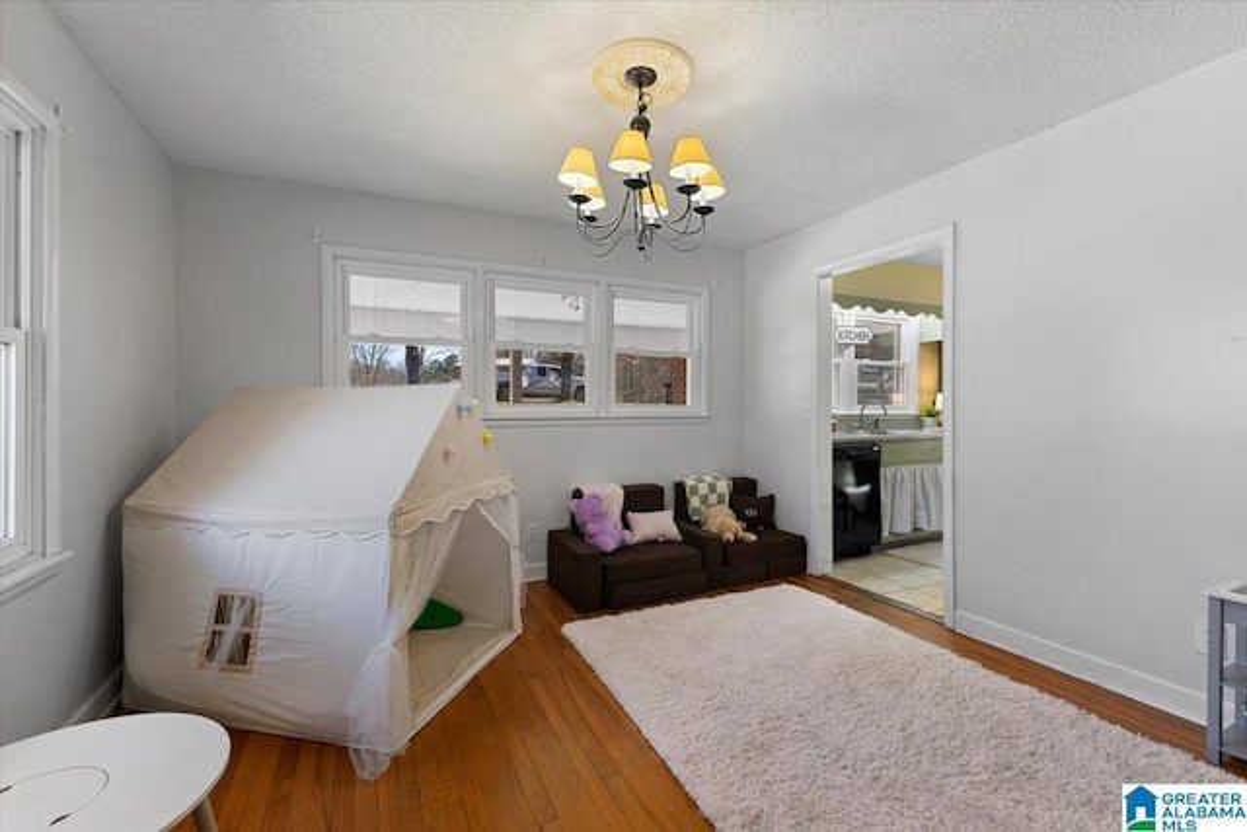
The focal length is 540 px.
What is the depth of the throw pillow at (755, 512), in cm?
450.4
